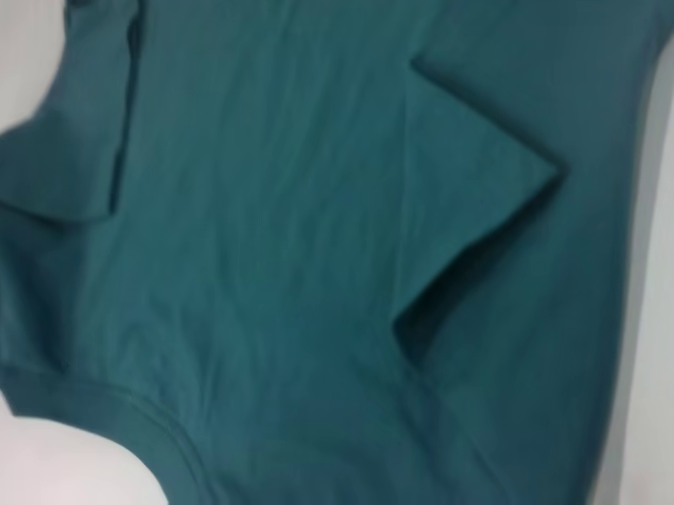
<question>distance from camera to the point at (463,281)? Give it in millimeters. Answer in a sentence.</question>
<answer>The range from the camera to the point at (463,281) is 258 mm.</answer>
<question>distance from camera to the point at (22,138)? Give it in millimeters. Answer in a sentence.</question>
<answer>The range from the camera to the point at (22,138) is 512 mm.</answer>
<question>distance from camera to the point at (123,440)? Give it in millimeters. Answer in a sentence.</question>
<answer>The range from the camera to the point at (123,440) is 358 mm.</answer>
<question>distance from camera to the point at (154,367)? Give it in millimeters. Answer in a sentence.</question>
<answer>The range from the camera to the point at (154,367) is 361 mm.</answer>
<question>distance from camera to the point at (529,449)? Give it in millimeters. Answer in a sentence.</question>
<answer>The range from the camera to the point at (529,449) is 227 mm.</answer>
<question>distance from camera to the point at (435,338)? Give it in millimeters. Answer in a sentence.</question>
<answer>The range from the camera to the point at (435,338) is 261 mm.</answer>
